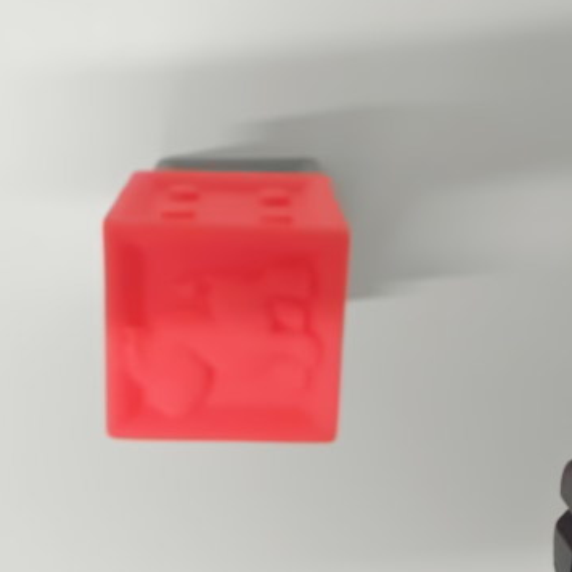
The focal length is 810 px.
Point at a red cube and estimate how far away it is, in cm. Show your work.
Location: (225, 261)
Edge pixels: (107, 304), (343, 307)
Span in pixels = √((343 − 107)² + (307 − 304)²) = 236 px
Actual span ≈ 5.3 cm
Depth = focal length × actual span / span in pixels = 810 × 5.3 / 236 = 18.2 cm
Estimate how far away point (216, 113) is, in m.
0.274
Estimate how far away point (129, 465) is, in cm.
31.1
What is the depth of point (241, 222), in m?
0.182
